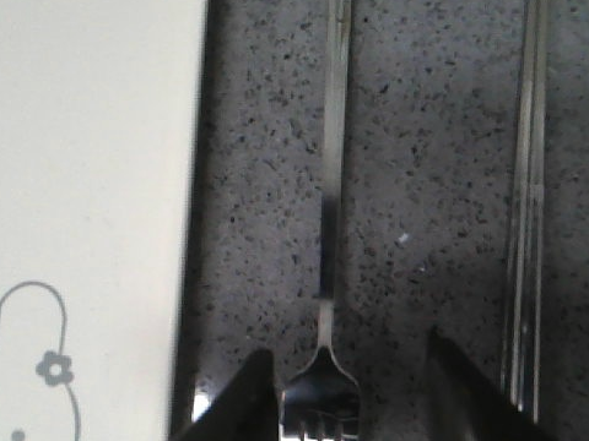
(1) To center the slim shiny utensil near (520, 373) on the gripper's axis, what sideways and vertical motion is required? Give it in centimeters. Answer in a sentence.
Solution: The sideways and vertical offset from the gripper's axis to the slim shiny utensil near (520, 373) is 5.5 cm to the right and 4.3 cm down.
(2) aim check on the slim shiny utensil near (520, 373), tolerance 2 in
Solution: no
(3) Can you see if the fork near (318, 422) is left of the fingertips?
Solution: yes
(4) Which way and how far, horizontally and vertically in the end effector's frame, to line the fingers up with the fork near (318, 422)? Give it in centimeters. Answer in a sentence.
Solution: The alignment correction needed for the fork near (318, 422) in the tool frame is 1.0 cm to the left and 4.8 cm down.
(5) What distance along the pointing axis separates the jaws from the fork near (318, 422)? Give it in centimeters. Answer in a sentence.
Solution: The forward distance from the fingertips along the gripper's axis to the fork near (318, 422) is 5.0 cm.
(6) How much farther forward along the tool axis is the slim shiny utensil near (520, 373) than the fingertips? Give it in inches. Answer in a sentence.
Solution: Moving straight along its axis, the tool tip reaches the level of the slim shiny utensil near (520, 373) after 2.7 in.
